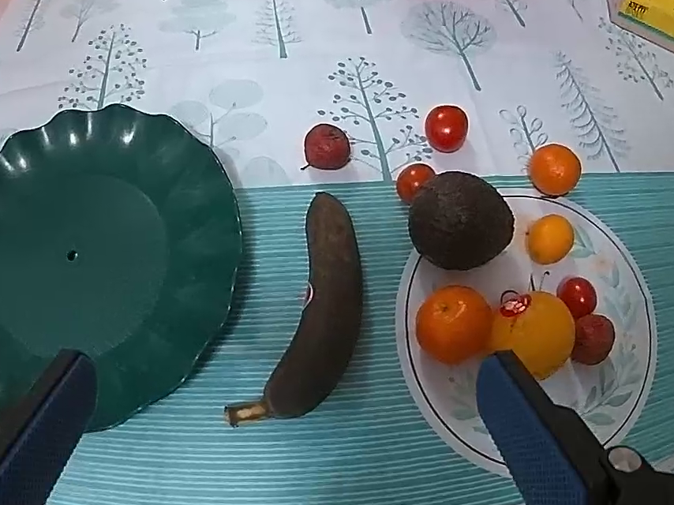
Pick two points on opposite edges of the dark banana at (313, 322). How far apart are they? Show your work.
True size ~ 12.0 cm
Opposite edges: (274, 418), (353, 227)
Size in pixels = sqrt((353 - 274)**2 + (418 - 227)**2) = 207 px
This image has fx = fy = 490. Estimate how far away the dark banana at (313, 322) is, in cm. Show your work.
Distance from the camera = focal length * true size / size in pixels = 490 * 12.0 / 207 = 28.4 cm
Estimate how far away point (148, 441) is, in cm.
25.7
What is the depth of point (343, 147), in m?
0.324
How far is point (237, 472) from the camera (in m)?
0.248
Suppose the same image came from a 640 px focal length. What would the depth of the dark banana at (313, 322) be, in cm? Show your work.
Distance from the camera = focal length * true size / size in pixels = 640 * 12.0 / 207 = 37.1 cm
